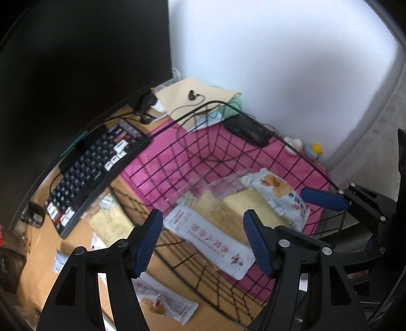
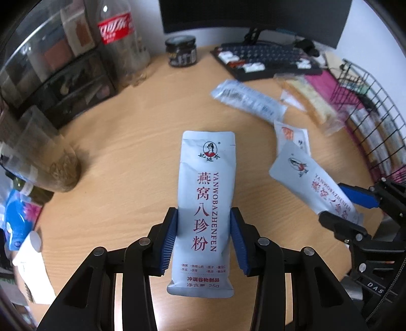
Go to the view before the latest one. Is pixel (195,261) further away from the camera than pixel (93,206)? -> No.
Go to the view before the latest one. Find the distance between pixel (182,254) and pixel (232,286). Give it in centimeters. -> Around 10.3 centimeters.
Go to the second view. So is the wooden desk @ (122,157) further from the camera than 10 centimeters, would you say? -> Yes.
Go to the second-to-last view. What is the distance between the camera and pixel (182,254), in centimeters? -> Around 23.5 centimeters.
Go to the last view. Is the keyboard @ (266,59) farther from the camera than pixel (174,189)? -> Yes.
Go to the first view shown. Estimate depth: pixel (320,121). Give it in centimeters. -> Around 27.8 centimeters.
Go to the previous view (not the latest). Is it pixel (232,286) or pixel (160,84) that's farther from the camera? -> Pixel (160,84).
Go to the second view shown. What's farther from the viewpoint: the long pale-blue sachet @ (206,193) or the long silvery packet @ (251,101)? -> The long silvery packet.
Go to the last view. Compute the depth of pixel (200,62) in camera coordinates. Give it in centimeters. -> Around 29.4 centimeters.
